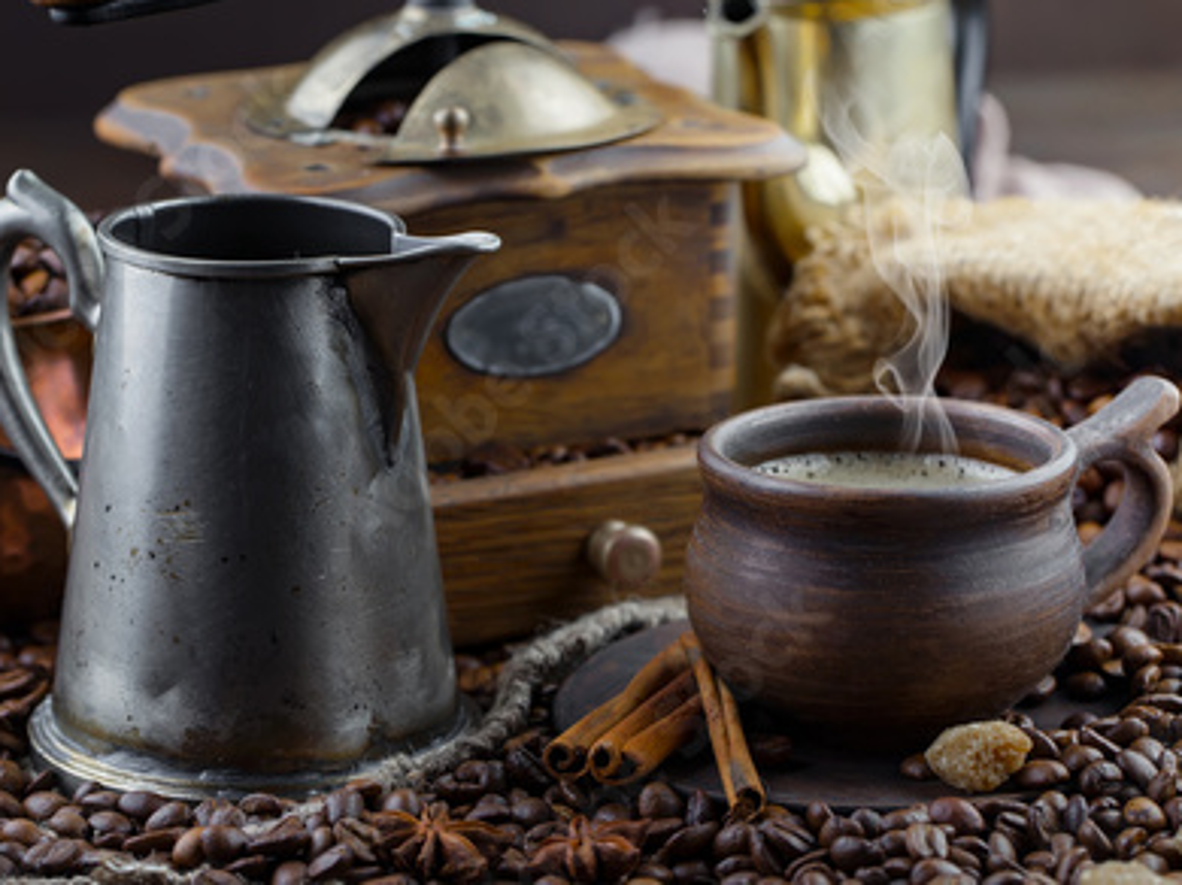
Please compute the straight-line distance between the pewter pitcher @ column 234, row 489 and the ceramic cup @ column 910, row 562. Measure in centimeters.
15.7

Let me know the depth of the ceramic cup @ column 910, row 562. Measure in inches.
27.9

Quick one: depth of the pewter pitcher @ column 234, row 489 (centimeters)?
72.5

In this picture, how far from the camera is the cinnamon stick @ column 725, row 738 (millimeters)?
725

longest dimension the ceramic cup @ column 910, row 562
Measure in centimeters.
11.4

